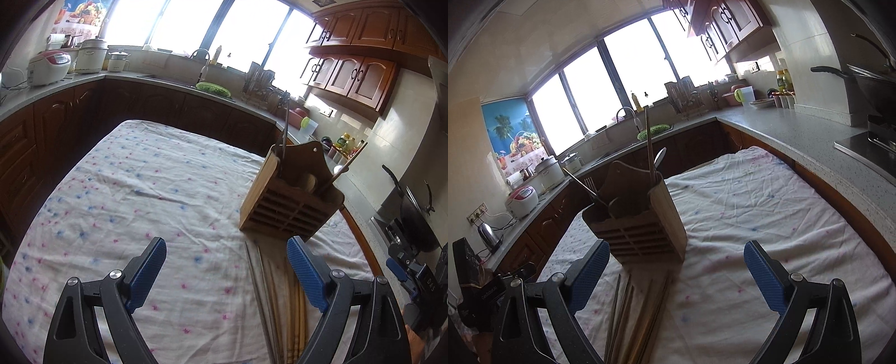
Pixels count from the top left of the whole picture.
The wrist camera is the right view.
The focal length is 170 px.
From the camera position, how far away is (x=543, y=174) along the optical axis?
1246 mm

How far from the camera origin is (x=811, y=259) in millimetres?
160

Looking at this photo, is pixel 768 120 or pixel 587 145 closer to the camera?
pixel 768 120

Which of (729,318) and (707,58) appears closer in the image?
(729,318)

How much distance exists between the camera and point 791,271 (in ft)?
0.54

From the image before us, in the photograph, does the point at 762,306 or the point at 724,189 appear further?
the point at 724,189

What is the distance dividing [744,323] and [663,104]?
5.899 feet

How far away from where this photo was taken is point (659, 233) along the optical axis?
232 millimetres

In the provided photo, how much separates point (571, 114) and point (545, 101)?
507mm

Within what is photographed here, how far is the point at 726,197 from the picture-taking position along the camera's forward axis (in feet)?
1.16

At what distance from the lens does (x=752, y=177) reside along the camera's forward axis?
38.0 centimetres

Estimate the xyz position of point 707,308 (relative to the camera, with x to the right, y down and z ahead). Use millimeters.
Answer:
(39, 144, 175)

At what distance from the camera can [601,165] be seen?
1.30 meters

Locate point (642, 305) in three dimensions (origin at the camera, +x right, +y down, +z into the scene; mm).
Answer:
(-47, 163, 203)

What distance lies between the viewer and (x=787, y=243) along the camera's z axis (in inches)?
7.88

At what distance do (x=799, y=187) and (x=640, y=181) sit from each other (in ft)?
1.00

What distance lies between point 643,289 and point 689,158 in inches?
48.04
